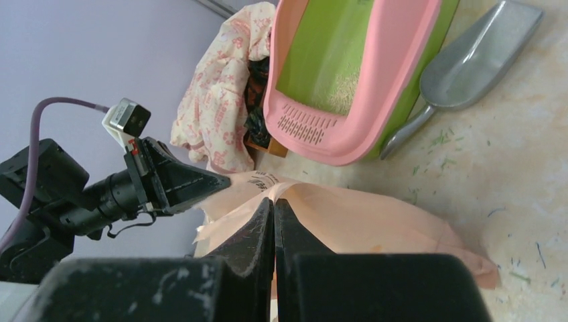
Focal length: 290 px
Please tell me whether the surface at (53, 279) or the surface at (478, 76) is farther from the camera.
Answer: the surface at (478, 76)
Please tell me whether the surface at (551, 166) or the surface at (175, 104) is farther from the camera.
Answer: the surface at (175, 104)
Please tell me whether the surface at (136, 226) or the surface at (498, 135) is farther from the camera.
Answer: the surface at (136, 226)
The surface at (136, 226) to the surface at (478, 76), how far (millimeters)? A rough figure will do.
Answer: roughly 841mm
Report the depth value at the surface at (184, 225). In millimeters, please. A rough figure will do.
Answer: roughly 881mm
How far from the surface at (53, 279) is the surface at (175, 104) (millimeters)? A rough figure will do.
Answer: roughly 843mm
